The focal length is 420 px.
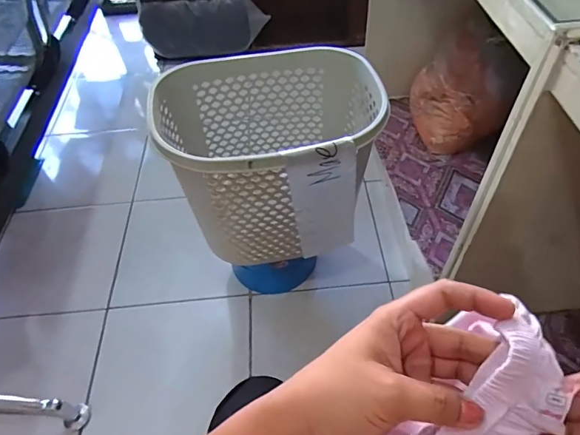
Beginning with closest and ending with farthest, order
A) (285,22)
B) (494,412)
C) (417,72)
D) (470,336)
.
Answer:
1. (494,412)
2. (470,336)
3. (417,72)
4. (285,22)

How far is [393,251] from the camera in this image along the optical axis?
3.980 ft

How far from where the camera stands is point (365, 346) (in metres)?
0.242

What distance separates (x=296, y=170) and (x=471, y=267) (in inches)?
15.77

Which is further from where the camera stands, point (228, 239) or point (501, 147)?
point (228, 239)

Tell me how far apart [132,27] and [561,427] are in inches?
99.66

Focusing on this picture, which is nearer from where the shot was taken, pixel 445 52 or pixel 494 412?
pixel 494 412

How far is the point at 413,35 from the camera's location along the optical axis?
4.378 ft

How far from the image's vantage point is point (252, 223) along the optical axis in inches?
34.89

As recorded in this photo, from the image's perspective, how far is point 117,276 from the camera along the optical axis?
1.252 m

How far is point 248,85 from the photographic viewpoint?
0.938 m

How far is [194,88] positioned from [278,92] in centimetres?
19.3

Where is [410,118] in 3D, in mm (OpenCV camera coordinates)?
(431, -351, 1465)

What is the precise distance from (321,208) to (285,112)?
28.2 cm

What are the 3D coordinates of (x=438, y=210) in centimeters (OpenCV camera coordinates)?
(45.2, -2.1, 125.0)

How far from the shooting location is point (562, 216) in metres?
0.677

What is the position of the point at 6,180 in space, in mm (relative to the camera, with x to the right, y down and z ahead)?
(-744, -96, 1131)

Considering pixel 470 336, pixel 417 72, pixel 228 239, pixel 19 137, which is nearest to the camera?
pixel 470 336

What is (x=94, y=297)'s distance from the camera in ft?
3.906

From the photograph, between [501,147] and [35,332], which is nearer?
[501,147]

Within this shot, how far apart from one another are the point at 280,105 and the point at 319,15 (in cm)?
108.1

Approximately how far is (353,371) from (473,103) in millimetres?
1297

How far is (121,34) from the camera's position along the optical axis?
7.405 ft
